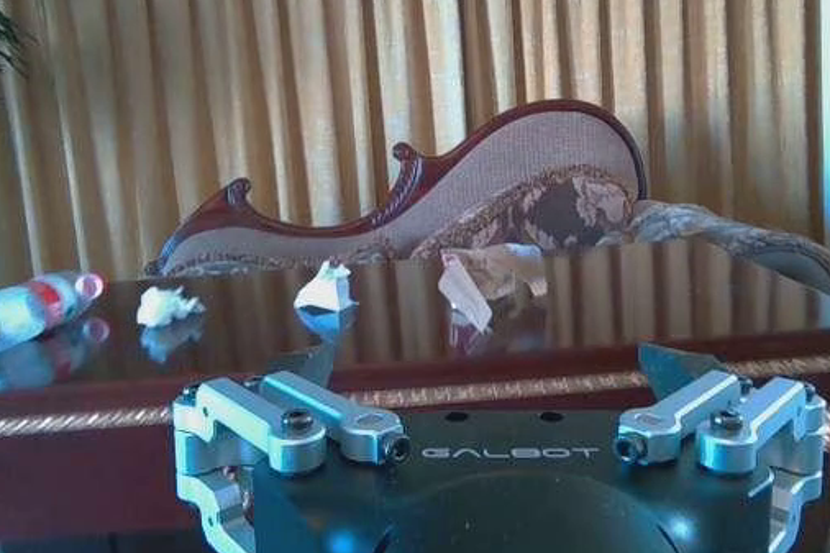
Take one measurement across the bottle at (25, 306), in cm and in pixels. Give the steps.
True size: about 5.8 cm
Endpoints: (19, 286), (36, 336)
Size in pixels = sqrt((36 - 19)^2 + (336 - 286)^2) = 53 px
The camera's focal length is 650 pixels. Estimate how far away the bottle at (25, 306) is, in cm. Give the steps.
Distance from the camera = focal length * true size / size in pixels = 650 * 5.8 / 53 = 71.1 cm
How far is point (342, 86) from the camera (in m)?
2.677
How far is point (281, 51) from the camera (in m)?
2.650
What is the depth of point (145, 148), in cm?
268.8
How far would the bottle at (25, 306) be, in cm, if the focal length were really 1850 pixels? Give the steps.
Distance from the camera = focal length * true size / size in pixels = 1850 * 5.8 / 53 = 202.5 cm
